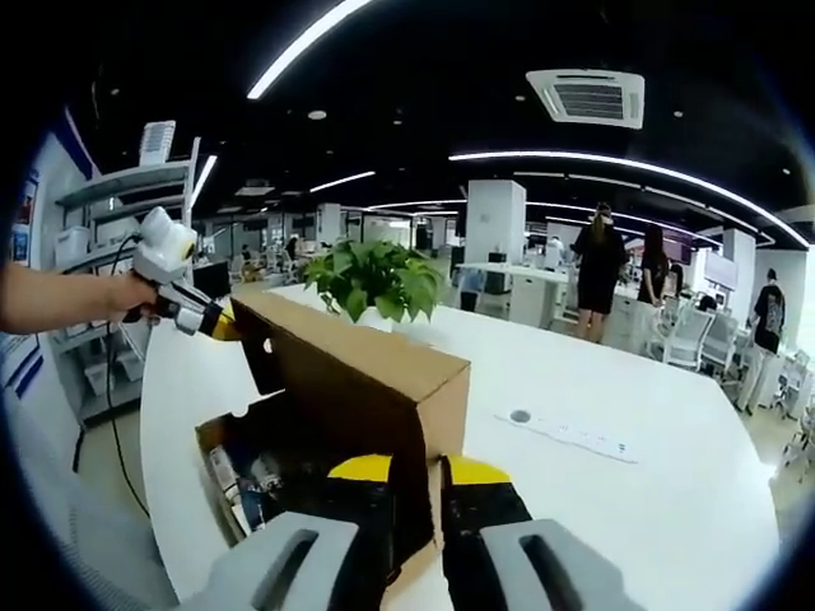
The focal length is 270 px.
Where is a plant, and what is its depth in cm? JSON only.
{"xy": [386, 276], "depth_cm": 65.0}
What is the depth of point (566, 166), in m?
3.77
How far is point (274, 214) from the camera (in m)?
5.39
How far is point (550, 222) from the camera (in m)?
5.66
